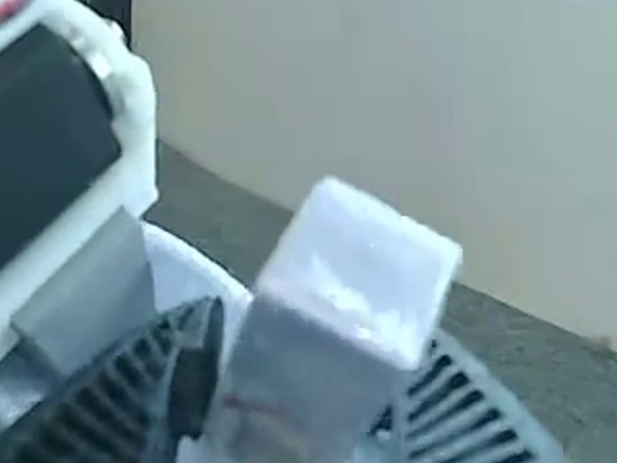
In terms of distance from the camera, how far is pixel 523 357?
0.439m

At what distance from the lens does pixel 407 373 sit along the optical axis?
0.342 ft

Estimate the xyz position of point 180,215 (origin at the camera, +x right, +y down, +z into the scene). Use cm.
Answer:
(-8.0, -1.0, 54.4)

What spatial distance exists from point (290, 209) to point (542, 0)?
0.204 metres

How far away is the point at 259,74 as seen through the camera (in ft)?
2.158

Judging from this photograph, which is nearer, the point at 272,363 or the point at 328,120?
the point at 272,363

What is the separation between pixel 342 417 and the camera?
0.110 meters

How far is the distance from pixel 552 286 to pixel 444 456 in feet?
1.468

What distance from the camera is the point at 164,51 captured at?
732 millimetres

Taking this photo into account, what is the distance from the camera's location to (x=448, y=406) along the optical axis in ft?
0.339

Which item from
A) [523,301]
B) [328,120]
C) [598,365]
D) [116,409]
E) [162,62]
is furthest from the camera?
[162,62]

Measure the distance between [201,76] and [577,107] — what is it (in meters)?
0.329

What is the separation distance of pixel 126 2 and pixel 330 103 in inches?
9.75

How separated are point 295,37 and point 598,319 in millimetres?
284

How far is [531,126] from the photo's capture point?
510 millimetres

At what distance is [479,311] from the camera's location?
47.4cm

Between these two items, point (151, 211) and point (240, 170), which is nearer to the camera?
point (151, 211)

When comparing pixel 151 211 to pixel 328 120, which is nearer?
pixel 151 211

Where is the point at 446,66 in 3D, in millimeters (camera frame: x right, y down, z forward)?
(87, -104, 541)

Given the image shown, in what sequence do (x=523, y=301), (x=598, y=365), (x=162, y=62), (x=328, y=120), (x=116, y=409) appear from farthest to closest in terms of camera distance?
(x=162, y=62) → (x=328, y=120) → (x=523, y=301) → (x=598, y=365) → (x=116, y=409)

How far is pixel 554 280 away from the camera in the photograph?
0.522 m

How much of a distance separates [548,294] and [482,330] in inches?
3.49

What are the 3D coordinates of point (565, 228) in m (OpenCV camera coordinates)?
(0.150, -0.002, 0.511)
